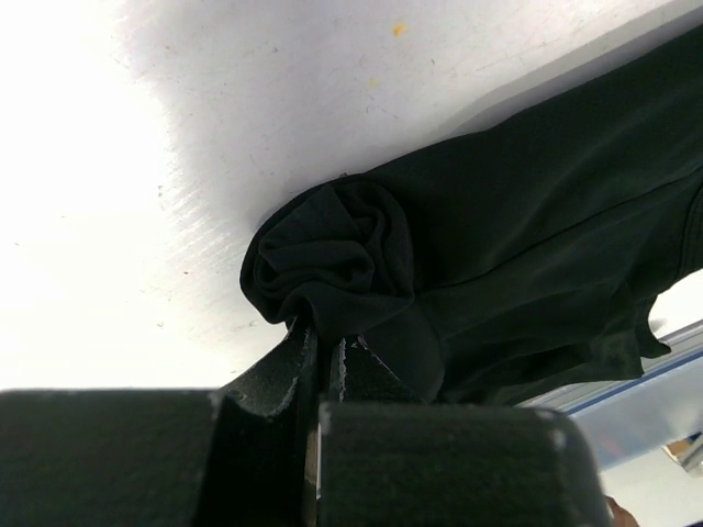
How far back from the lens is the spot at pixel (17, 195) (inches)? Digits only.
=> 4.2
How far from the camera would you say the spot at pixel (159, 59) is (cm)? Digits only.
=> 9.4
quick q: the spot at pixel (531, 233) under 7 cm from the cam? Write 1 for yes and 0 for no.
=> 0
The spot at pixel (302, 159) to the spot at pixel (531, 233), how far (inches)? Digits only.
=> 3.8
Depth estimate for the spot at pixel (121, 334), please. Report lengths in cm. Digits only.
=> 15.6
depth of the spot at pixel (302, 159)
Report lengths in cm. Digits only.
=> 12.3
